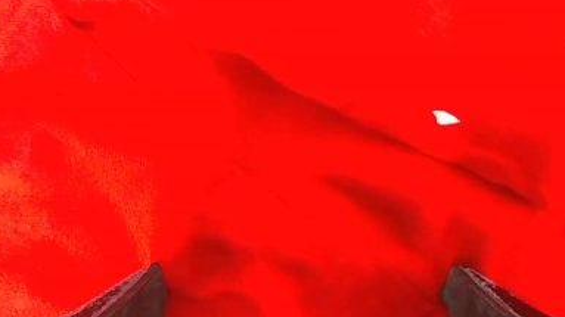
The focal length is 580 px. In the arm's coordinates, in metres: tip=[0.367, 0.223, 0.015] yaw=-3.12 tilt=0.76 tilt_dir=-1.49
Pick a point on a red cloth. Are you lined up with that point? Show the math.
Red cloth: at (179, 58)
Where the gripper would land, going straight down: (305, 283)
Gap right in the picture ≈ -0.029 m
Gap up in the picture ≈ 0.057 m
Picture right, in the arm's axes = (cos(yaw), sin(yaw)) = (cos(-3.12), sin(-3.12)) = (-1.000, -0.022)
Picture up, in the arm's axes = (-sin(yaw), cos(yaw)) = (0.022, -1.000)
Move = gap right × picture right + gap up × picture up = -0.029 × (-1.000, -0.022) + 0.057 × (0.022, -1.000) = (0.030, -0.056) m
Goal = tip + move = (0.367, 0.223) + (0.030, -0.056) = (0.397, 0.167) m
Distance to move = √(0.030² + (-0.056)²) = 0.064 m
Lined up (within 0.02 m)? 0.064 ≥ 0.02, so no
